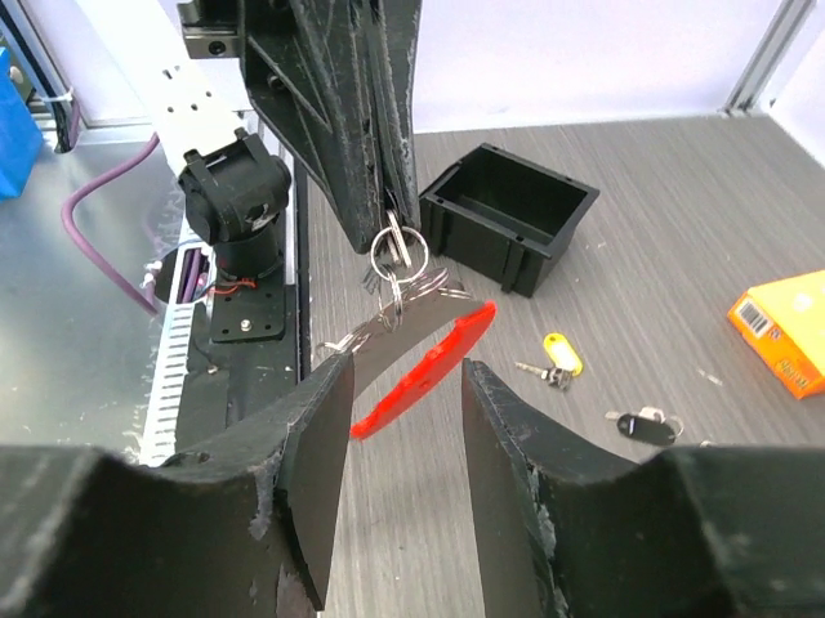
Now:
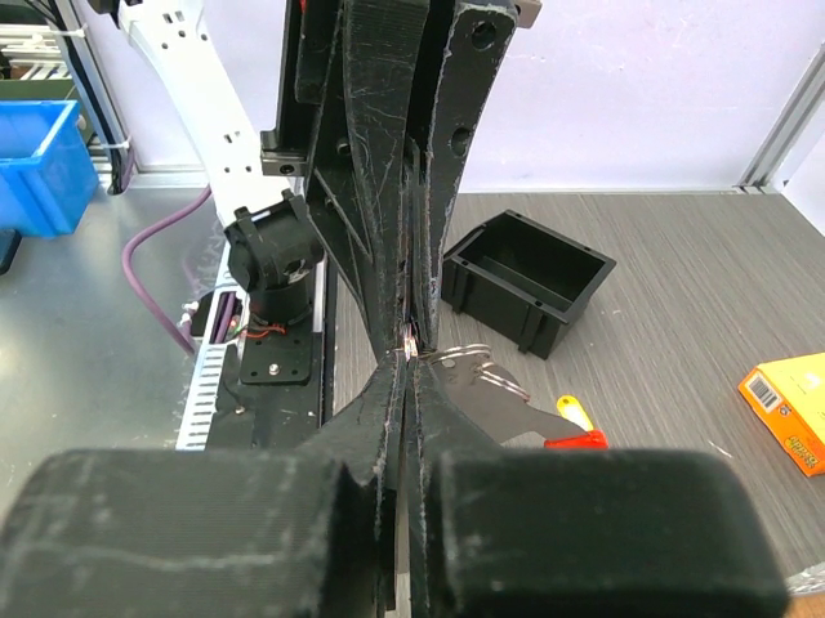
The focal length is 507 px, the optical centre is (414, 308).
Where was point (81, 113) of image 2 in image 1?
[14, 64]
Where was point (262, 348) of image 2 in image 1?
[232, 304]
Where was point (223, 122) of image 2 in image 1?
[159, 55]
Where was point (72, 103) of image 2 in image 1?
[1, 51]
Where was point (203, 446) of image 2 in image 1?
[176, 409]
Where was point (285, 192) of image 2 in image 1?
[238, 131]
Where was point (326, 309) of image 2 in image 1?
[299, 261]
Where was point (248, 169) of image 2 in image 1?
[193, 107]
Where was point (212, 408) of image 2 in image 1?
[183, 370]
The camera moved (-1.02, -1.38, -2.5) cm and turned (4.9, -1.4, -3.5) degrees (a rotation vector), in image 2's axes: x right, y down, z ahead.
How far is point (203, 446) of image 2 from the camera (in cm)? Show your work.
Match in image 1: (176, 409)
Lens distortion: small
Corrected for the turn = (176, 409) rotated by (-4.9, 1.4, 3.5) degrees = (179, 439)
Parallax in x = 179 - 203 = -24 px
Pixels from centre = 179 - 414 = -235 px
Depth = (focal length · move right - pixels from centre · move ahead) / parallax = (507 · (-1.02) - (-235) · (-2.5)) / (-24) = (-517.14 - 587.5) / (-24) = -1104.64 / (-24) = 46.0 cm
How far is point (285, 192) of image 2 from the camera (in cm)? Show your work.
Match in image 1: (238, 131)
Lens distortion: small
Corrected for the turn = (238, 131) rotated by (-4.9, 1.4, 3.5) degrees = (266, 170)
Parallax in y = 170 - 192 = -22 px
Pixels from centre = 170 - 308 = -138 px
Depth = (focal length · move down - pixels from centre · move ahead) / parallax = (507 · (-1.38) - (-138) · (-2.5)) / (-22) = (-699.66 - 345) / (-22) = -1044.66 / (-22) = 47.5 cm
